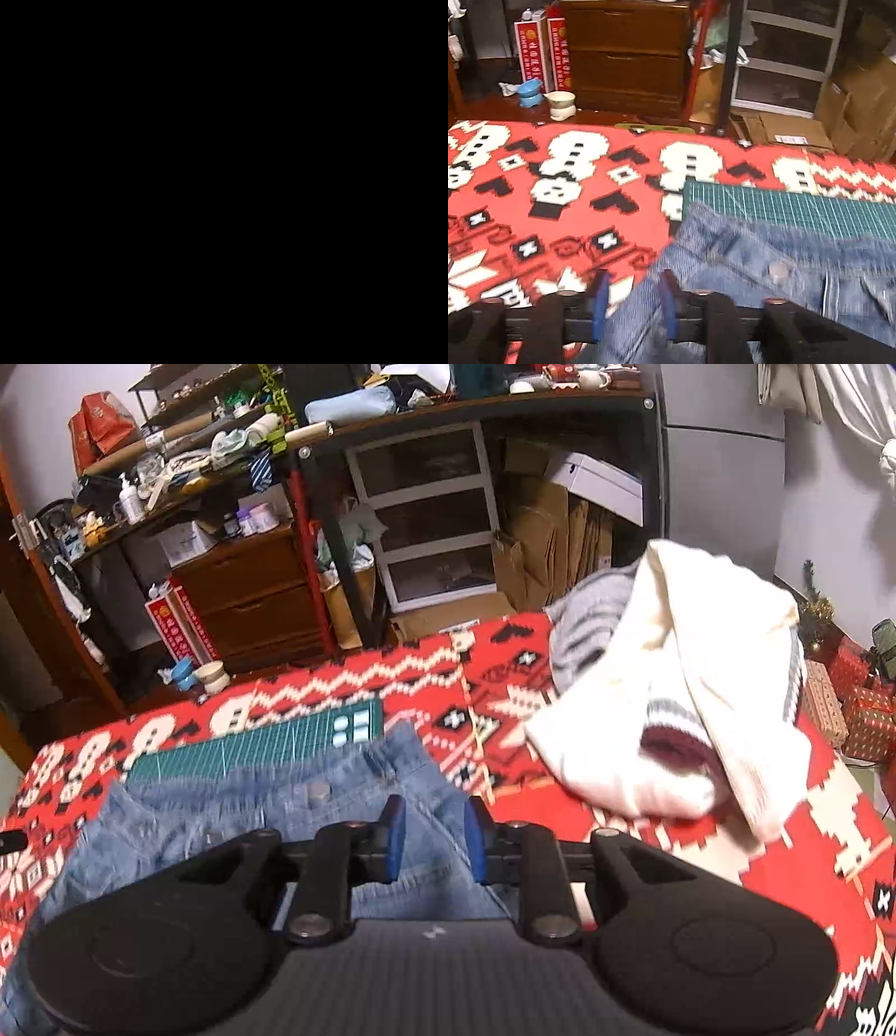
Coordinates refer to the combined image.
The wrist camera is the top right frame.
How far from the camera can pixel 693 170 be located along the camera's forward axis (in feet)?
1.212

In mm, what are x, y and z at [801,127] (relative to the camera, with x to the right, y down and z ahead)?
(571, -241, 1407)

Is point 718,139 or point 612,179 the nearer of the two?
point 612,179

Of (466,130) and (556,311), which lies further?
(466,130)

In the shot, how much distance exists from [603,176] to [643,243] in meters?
0.097

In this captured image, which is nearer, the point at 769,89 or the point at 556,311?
the point at 556,311

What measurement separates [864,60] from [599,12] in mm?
1101

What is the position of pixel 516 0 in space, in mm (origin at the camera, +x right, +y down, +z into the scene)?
(-813, -1003, 1518)

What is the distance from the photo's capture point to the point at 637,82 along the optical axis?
133.5 centimetres

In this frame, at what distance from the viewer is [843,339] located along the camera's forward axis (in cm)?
7.0

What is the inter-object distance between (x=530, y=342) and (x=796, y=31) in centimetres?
152.5

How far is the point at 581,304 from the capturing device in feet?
0.329

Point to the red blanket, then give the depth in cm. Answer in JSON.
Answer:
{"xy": [477, 228], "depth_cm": 27.8}

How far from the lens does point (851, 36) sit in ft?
4.054

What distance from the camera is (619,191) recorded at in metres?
0.333

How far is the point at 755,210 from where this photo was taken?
0.326 meters

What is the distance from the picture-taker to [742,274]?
25.0 cm

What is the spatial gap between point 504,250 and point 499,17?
1.849m
